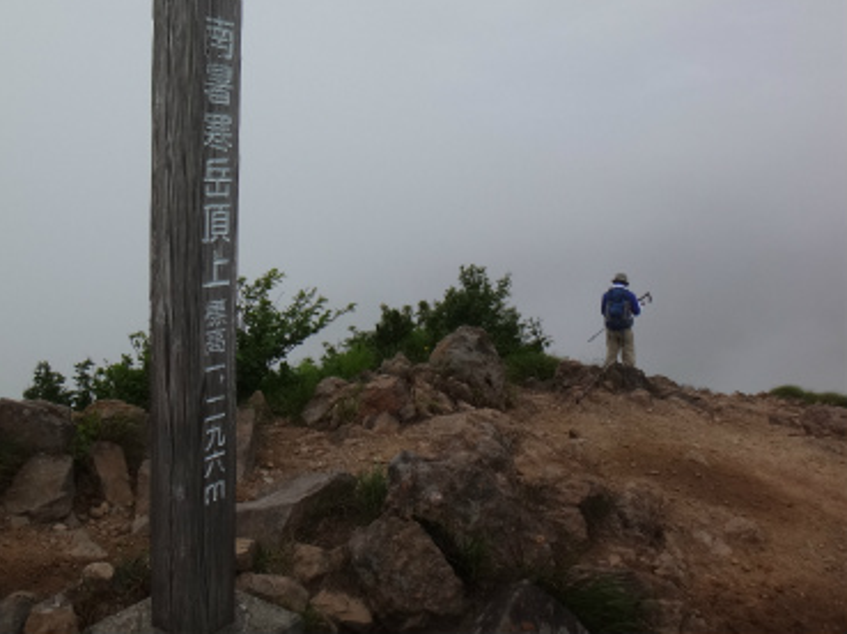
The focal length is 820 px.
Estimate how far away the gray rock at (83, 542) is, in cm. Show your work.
Edges: (64, 552), (106, 552)
Real size ≈ 32.6 cm
Size in pixels = 106 − 64 = 42 px
Distance from the camera = focal length × real size ÷ size in pixels = 820 × 32.6 ÷ 42 = 636.5 cm
